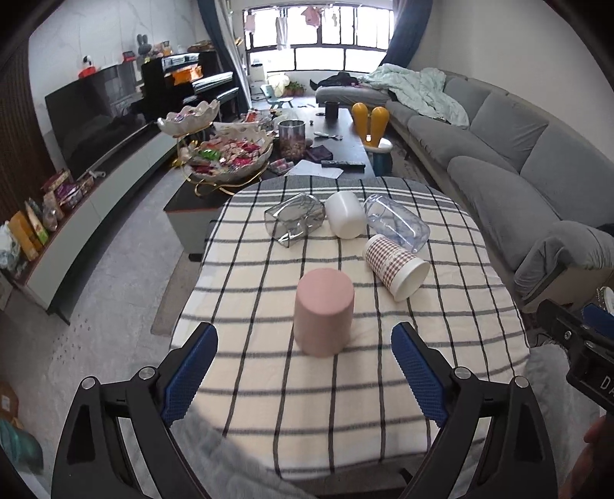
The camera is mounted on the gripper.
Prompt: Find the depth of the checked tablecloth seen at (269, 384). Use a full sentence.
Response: By my estimate, the checked tablecloth seen at (269, 384) is 26.5 centimetres from the camera.

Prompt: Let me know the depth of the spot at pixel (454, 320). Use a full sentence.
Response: The image puts the spot at pixel (454, 320) at a depth of 30.8 centimetres.

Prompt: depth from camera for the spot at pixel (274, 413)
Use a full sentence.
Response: The spot at pixel (274, 413) lies at roughly 24.0 centimetres from the camera.

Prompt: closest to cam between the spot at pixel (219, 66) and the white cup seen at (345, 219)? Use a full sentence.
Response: The nearer to the camera, of the spot at pixel (219, 66) and the white cup seen at (345, 219), is the white cup seen at (345, 219).

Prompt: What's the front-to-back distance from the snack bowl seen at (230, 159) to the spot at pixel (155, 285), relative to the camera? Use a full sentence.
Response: The distance from the camera to the spot at pixel (155, 285) minus the distance to the snack bowl seen at (230, 159) comes out to 31.4 centimetres.

